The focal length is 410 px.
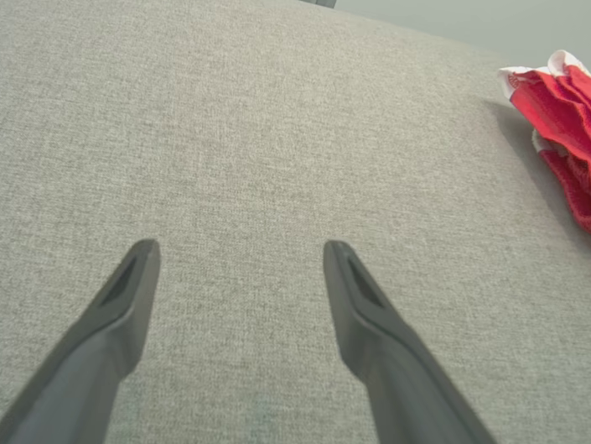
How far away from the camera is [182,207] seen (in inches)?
7.16

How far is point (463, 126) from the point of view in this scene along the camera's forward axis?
306 millimetres

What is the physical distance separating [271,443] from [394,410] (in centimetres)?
9.0

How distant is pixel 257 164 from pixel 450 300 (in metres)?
0.113

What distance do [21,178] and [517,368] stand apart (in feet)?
0.770

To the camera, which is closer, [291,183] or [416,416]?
[416,416]

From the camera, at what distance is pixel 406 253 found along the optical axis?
0.210 metres

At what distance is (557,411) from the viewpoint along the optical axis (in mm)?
190

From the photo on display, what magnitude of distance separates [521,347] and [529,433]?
37 mm

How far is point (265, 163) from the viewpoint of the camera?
8.56 inches

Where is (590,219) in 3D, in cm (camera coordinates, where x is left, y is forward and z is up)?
(-16.8, 25.8, 0.1)

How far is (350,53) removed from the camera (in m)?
0.342

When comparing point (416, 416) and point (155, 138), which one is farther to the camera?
point (155, 138)

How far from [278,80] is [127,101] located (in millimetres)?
103

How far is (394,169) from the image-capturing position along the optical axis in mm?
247

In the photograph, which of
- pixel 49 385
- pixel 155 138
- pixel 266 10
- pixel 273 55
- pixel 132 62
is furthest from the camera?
pixel 266 10

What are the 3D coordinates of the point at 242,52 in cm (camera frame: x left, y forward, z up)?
(3.7, 28.8, 12.0)

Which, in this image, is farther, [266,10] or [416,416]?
[266,10]

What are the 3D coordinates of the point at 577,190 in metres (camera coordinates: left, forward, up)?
(-0.169, 0.273, 0.019)

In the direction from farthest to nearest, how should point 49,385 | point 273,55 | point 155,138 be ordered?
point 273,55
point 155,138
point 49,385

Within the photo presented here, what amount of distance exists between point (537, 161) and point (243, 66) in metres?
0.209

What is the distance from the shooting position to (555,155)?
0.959 ft

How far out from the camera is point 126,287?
84 mm
